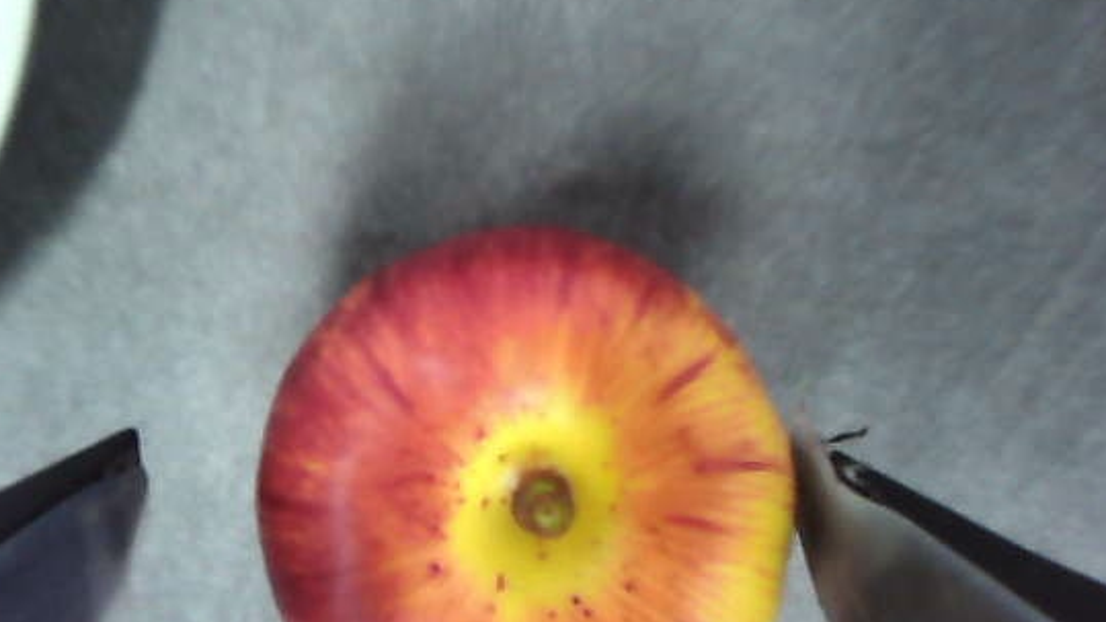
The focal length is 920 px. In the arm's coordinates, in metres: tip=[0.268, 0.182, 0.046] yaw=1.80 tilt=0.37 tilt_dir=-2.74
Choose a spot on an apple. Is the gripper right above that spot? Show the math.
Apple: at (532, 495)
Spot straight below the gripper: (475, 457)
Offset right in the image ≈ 0.008 m
Offset up in the image ≈ 0.001 m
Image right, in the arm's axes = (cos(yaw), sin(yaw)) = (cos(1.80), sin(1.80)) = (-0.227, 0.974)
Image up, in the arm's axes = (-sin(yaw), cos(yaw)) = (-0.974, -0.227)
Move = offset right × image right + offset up × image up = 0.008 × (-0.227, 0.974) + 0.001 × (-0.974, -0.227) = (-0.003, 0.008) m
New position = tip + move = (0.268, 0.182) + (-0.003, 0.008) = (0.265, 0.190) m
Length of the move = √((-0.003)² + 0.008²) = 0.009 m
Lined up (within 0.02 m)? 0.009 < 0.02, so yes
